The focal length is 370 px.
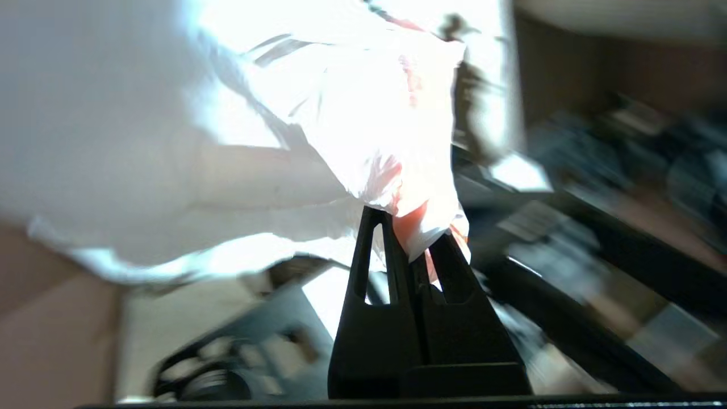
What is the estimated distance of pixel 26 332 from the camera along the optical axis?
0.48 m

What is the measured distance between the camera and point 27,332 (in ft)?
1.59

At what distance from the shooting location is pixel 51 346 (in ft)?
1.60
